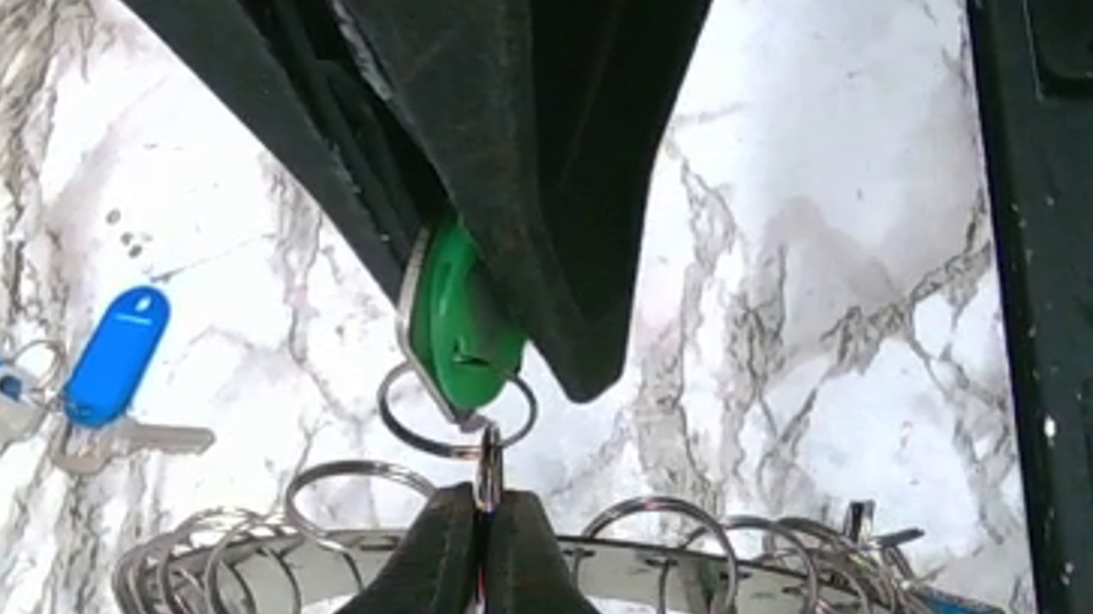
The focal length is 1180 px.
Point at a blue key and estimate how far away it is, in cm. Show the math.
Position in the image: (100, 386)
Edges: (81, 426), (151, 286)
Span in pixels = √((151 - 81)² + (426 - 286)²) = 157 px
Actual span ≈ 4.9 cm
Depth = focal length × actual span / span in pixels = 1180 × 4.9 / 157 = 36.8 cm
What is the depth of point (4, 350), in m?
0.38
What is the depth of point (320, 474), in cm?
32.6
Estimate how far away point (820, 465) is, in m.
0.29
